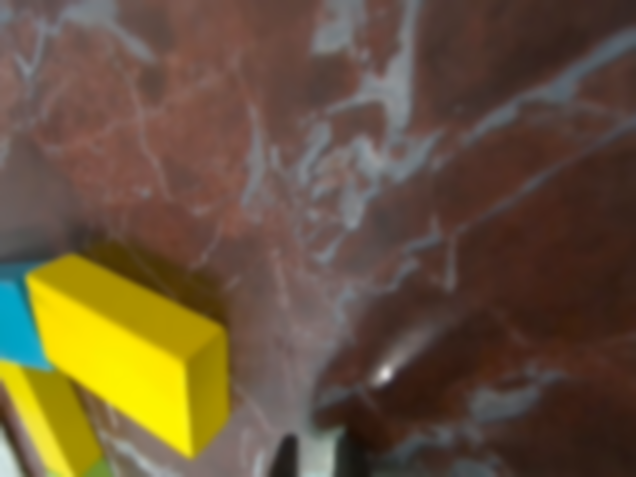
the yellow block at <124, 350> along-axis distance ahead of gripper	1.3 centimeters
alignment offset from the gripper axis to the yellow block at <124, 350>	left by 4.8 centimeters, then up by 1.6 centimeters
